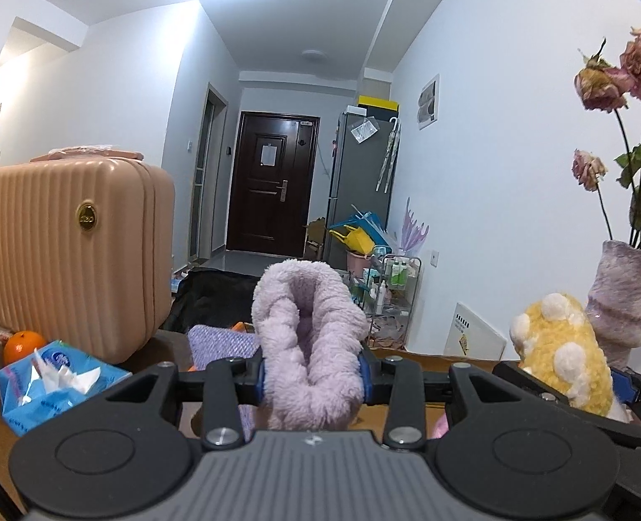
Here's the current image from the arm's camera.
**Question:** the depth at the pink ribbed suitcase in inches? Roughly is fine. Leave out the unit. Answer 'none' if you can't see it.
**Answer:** 10

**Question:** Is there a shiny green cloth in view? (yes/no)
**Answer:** No.

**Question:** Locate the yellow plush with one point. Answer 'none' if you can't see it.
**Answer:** x=563, y=348

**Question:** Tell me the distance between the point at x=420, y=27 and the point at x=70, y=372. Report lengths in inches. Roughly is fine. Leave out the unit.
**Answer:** 115

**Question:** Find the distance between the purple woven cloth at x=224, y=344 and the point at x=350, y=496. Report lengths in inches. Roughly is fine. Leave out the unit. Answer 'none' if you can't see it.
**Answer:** 6

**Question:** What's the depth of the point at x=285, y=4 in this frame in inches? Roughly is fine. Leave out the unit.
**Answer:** 83

